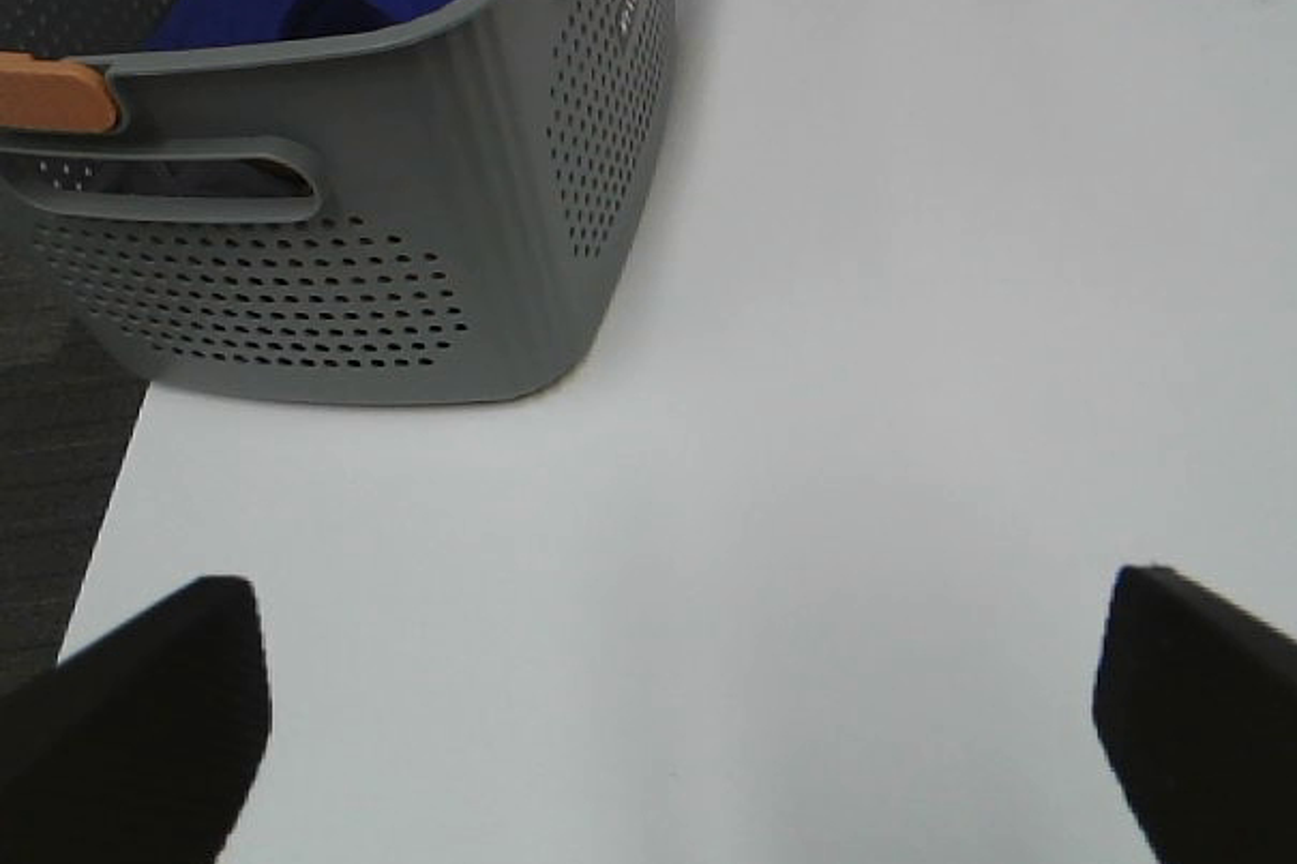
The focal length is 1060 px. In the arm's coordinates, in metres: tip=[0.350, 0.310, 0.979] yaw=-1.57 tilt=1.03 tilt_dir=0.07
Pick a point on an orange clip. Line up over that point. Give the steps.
Orange clip: at (54, 93)
Spot straight below the gripper: below the image
Error right in the image ≈ -0.199 m
Error up in the image ≈ 0.219 m
Image right, in the arm's axes = (cos(yaw), sin(yaw)) = (cos(-1.57), sin(-1.57)) = (0.001, -1.000)
Image up, in the arm's axes = (-sin(yaw), cos(yaw)) = (1.000, 0.001)
Move = error right · image right + error up · image up = -0.199 · (0.001, -1.000) + 0.219 · (1.000, 0.001) = (0.219, 0.199) m
New position = tip + move = (0.350, 0.310) + (0.219, 0.199) = (0.569, 0.509) m
Length of the move = √(0.219² + 0.199²) = 0.296 m
Already lined up (within 0.02 m)? 0.296 ≥ 0.02, so no
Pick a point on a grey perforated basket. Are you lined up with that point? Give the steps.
Grey perforated basket: at (410, 266)
Spot straight below the gripper: below the image
Error right in the image ≈ -0.115 m
Error up in the image ≈ 0.224 m
Image right, in the arm's axes = (cos(yaw), sin(yaw)) = (cos(-1.57), sin(-1.57)) = (0.001, -1.000)
Image up, in the arm's axes = (-sin(yaw), cos(yaw)) = (1.000, 0.001)
Move = error right · image right + error up · image up = -0.115 · (0.001, -1.000) + 0.224 · (1.000, 0.001) = (0.224, 0.115) m
New position = tip + move = (0.350, 0.310) + (0.224, 0.115) = (0.574, 0.425) m
Length of the move = √(0.224² + 0.115²) = 0.252 m
Lined up (within 0.02 m)? 0.252 ≥ 0.02, so no
